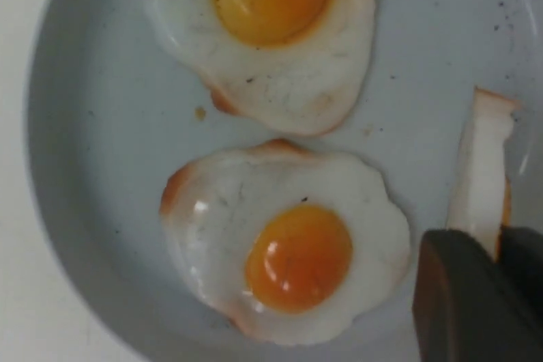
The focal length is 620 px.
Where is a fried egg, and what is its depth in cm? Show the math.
Position in the image: (286, 227)
Endpoints: (175, 265), (405, 219)
Size in pixels = √((405 − 175)² + (265 − 219)²) = 235 px
True size ≈ 8.2 cm
Distance from the camera = focal length × true size ÷ size in pixels = 620 × 8.2 ÷ 235 = 21.6 cm
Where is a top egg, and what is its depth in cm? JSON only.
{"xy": [262, 4], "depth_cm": 18.2}
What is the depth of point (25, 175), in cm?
18.4
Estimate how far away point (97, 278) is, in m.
0.183
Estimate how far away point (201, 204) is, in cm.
19.5
